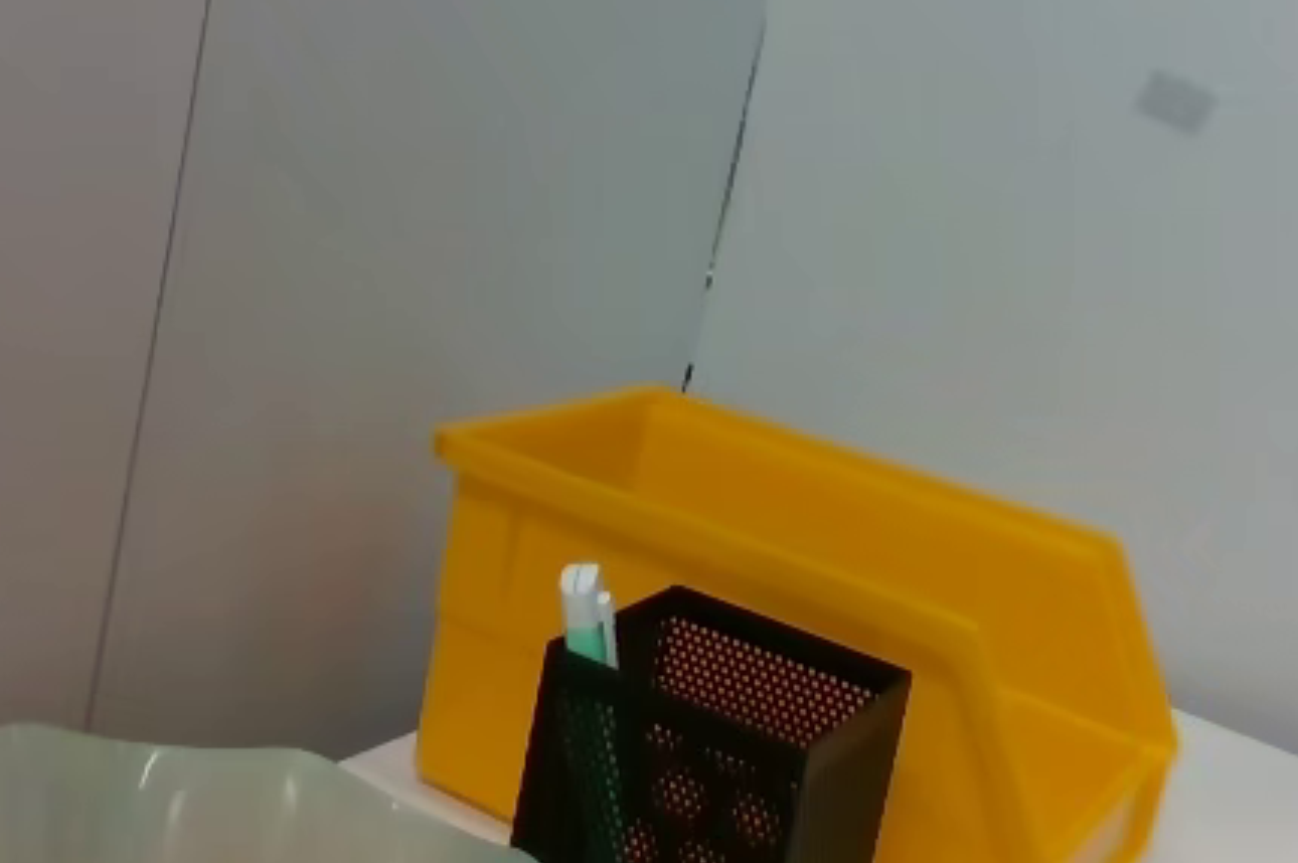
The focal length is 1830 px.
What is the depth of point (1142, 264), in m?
0.834
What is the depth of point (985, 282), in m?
0.864
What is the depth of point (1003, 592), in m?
0.614
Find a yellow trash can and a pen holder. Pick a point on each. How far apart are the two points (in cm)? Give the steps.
Yellow trash can: at (1024, 635), depth ≈ 61.1 cm
Pen holder: at (704, 786), depth ≈ 42.3 cm
Difference across the image ≈ 11.5 cm
Depth difference = 61.1 - 42.3 = 18.8 cm
Distance = √(difference across the image² + depth difference²) = √(11.5² + 18.8²) = 22.0 cm
